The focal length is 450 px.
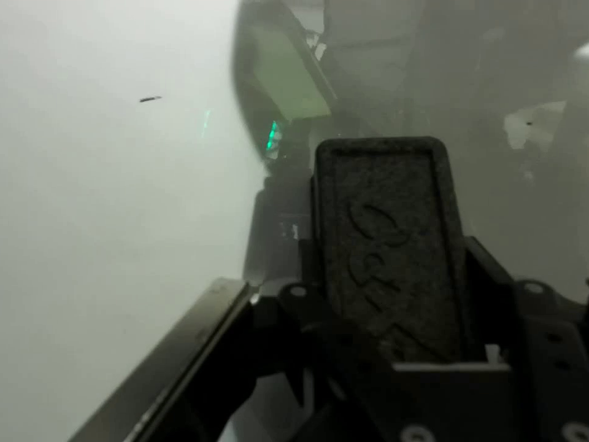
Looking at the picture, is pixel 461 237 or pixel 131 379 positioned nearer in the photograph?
pixel 131 379

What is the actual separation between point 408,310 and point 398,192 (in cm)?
4.4

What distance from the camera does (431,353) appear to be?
0.446 feet

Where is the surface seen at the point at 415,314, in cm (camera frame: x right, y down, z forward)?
(3.8, 2.9, 14.1)

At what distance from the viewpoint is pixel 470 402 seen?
0.09 metres

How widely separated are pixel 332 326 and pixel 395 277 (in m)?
0.05

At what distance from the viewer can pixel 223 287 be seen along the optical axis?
12.1cm

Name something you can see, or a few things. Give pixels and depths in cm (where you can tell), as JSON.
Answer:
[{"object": "whiteboard", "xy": [72, 214]}, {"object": "eraser", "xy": [386, 184], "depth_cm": 16.4}]

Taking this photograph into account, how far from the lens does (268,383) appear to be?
0.521ft

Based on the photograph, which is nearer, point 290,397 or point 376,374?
point 376,374

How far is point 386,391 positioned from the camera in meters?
0.08

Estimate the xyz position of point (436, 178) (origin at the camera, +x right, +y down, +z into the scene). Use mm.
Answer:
(53, -16, 164)

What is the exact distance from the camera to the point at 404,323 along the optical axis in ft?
0.46

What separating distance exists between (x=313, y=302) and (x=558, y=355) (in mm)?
56

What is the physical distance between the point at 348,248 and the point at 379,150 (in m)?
0.04

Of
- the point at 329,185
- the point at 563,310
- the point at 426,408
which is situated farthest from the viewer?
the point at 329,185

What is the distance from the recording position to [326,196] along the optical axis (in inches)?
6.31

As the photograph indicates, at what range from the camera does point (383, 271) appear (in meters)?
0.15
